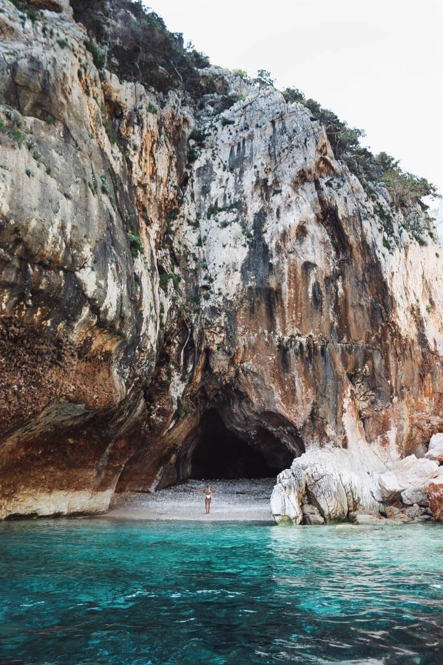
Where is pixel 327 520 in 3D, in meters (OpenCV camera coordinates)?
(4.22, 7.48, 17.41)

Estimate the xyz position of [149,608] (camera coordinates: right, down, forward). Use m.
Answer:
(-1.02, 3.93, 6.23)

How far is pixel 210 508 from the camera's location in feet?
66.9

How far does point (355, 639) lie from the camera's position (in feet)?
16.7

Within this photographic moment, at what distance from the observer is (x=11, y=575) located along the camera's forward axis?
7.94 meters

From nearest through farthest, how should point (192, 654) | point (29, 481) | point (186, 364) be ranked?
point (192, 654) < point (29, 481) < point (186, 364)

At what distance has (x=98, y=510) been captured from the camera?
18.6 m

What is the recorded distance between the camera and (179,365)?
71.7ft

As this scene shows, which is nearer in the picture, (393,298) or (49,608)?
(49,608)

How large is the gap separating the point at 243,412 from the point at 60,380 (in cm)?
1175

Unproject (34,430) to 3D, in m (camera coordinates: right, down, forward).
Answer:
(-6.46, 3.39, 15.08)

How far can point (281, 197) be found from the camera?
24984mm

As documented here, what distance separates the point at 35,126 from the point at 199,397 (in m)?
15.2

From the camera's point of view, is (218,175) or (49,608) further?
(218,175)

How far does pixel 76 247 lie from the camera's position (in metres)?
13.8

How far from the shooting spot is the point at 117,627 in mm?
5465

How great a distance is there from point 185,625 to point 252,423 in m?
18.9

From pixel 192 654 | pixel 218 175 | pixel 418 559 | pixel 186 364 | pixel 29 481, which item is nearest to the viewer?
pixel 192 654

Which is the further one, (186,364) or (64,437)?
(186,364)

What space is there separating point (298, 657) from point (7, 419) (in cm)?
1160

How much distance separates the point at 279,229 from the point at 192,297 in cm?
623

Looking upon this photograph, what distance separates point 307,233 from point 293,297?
390cm

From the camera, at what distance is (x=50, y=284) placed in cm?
1308
